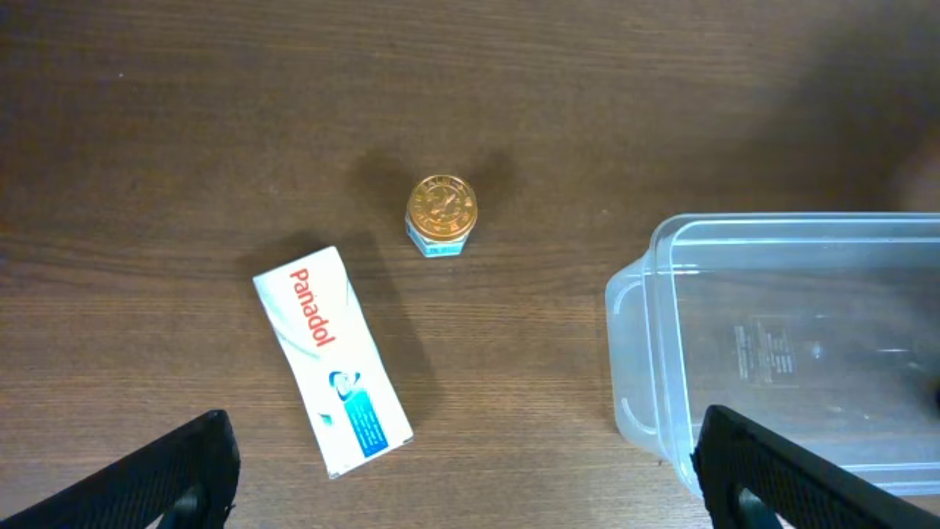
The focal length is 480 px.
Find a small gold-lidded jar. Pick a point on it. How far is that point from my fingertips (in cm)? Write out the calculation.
Where the fingertips would meet: pixel (467, 434), depth ≈ 9.5 cm
Small gold-lidded jar: pixel (442, 203), depth ≈ 27.1 cm
Ahead = object depth - fingertip depth = 27.1 - 9.5 = 17.6 cm
Right of the fingertips ≈ -1.6 cm
Down from the fingertips ≈ -6.9 cm
Straight-line distance = √(ahead² + right² + down²) = √(17.6² + (-1.6)² + (-6.9)²) = 19.0 cm
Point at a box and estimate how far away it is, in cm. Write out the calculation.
Location: (304, 288)
Opposite edges: (294, 262), (373, 459)
Apparent size = √((373 - 294)² + (459 - 262)²) = 212 px
Physical size ≈ 11.9 cm
Distance = focal length · physical size / apparent size = 480 · 11.9 / 212 = 26.9 cm
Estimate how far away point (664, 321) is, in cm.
22.0
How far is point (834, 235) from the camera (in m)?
0.269
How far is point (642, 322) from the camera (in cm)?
30.5
